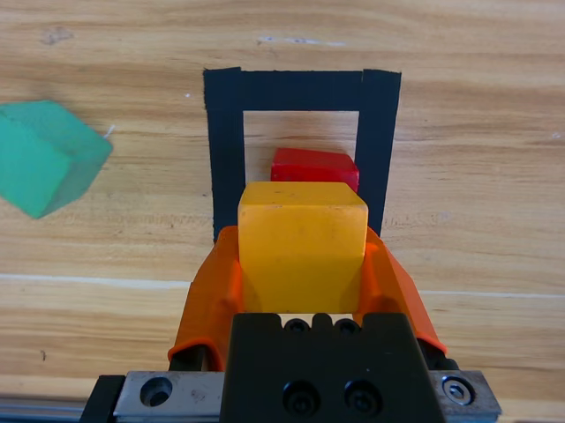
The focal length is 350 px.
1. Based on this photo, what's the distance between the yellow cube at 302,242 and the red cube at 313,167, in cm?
5.4
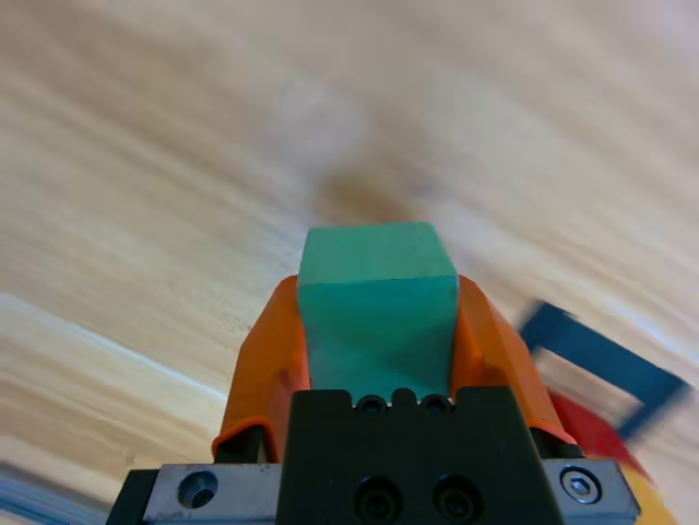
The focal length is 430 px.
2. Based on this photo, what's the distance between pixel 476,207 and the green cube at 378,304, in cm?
9.4
